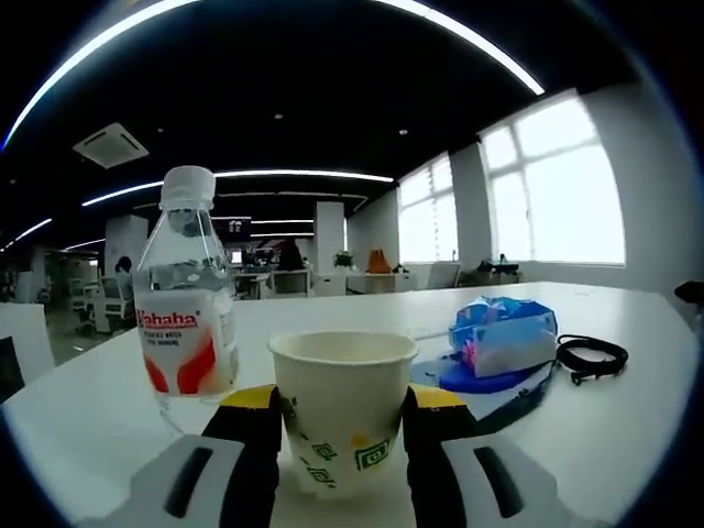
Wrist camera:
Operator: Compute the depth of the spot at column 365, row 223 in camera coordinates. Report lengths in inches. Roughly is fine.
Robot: About 242 inches
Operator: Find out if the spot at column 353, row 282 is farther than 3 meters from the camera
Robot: Yes
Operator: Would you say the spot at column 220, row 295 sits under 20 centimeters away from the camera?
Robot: Yes
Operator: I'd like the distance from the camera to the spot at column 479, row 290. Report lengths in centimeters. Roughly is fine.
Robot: About 96 centimeters
